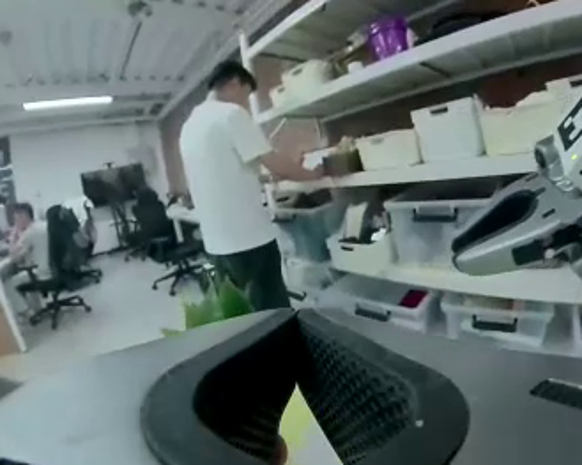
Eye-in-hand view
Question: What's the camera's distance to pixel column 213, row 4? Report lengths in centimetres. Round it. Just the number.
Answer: 200

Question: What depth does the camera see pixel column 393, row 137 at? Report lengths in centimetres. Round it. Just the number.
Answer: 98

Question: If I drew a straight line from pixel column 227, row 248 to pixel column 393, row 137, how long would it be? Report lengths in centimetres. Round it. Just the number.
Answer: 81

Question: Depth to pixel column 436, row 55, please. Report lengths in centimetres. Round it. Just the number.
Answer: 72

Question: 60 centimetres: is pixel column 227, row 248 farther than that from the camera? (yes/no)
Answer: yes

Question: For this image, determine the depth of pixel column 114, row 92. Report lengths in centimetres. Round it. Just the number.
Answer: 318

